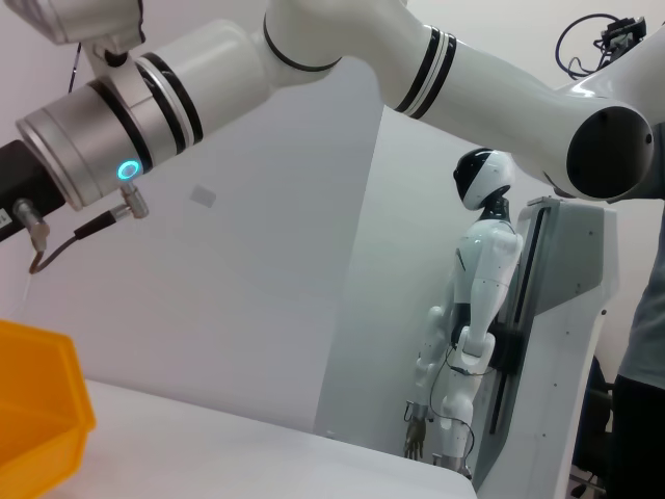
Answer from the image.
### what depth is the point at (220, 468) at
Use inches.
23.9 in

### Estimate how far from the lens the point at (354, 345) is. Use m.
2.332 m

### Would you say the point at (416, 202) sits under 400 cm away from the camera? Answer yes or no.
Yes

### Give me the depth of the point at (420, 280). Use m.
2.314 m

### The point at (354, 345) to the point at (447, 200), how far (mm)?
632 mm

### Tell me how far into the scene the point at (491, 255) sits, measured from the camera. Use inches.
72.0 in

